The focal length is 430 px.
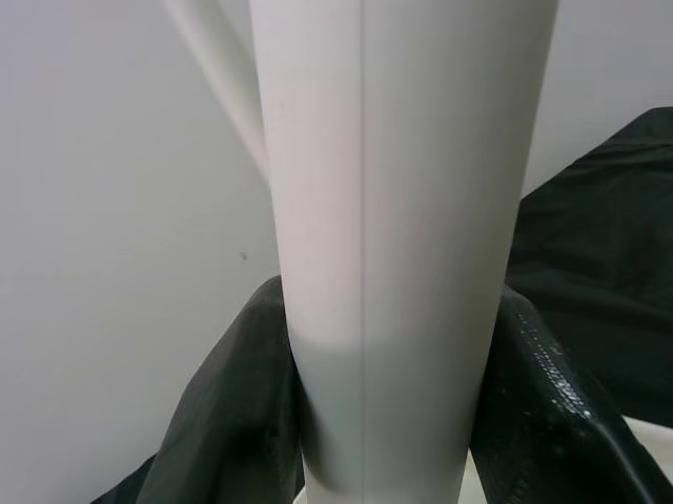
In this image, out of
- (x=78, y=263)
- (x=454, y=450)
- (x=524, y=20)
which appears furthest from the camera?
(x=78, y=263)

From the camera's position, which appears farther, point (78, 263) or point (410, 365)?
point (78, 263)

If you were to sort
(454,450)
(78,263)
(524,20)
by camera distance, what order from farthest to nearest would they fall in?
(78,263)
(454,450)
(524,20)

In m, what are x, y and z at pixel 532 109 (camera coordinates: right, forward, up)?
(0.025, 0.055, 0.018)

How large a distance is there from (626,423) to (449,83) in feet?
0.164

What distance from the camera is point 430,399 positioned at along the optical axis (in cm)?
6.3

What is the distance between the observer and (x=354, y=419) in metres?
0.065

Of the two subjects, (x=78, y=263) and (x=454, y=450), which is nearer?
(x=454, y=450)

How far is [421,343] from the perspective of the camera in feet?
0.191

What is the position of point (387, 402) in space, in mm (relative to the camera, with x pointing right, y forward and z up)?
(7, 63, -22)

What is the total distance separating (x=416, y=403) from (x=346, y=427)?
0.039 ft

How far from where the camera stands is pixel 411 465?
70 mm

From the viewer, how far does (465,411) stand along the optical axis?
0.068 m

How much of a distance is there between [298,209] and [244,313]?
0.080 feet

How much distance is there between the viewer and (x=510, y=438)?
0.061 metres

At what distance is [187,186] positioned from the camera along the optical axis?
40.8cm

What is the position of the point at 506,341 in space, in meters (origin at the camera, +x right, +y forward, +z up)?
(0.026, 0.066, -0.014)

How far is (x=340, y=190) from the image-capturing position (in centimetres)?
5.4

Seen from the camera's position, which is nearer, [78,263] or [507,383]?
[507,383]

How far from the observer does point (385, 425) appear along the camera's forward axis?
0.065 meters
